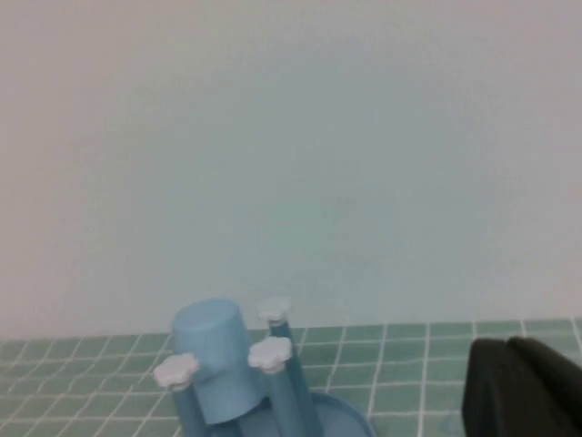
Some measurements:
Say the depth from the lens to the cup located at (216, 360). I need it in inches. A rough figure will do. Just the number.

15

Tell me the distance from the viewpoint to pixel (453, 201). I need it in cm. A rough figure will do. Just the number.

50

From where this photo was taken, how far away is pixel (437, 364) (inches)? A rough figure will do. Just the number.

20

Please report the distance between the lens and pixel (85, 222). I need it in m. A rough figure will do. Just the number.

0.62

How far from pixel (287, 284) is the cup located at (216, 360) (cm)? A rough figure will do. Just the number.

23

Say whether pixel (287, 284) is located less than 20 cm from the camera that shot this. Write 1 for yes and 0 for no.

0

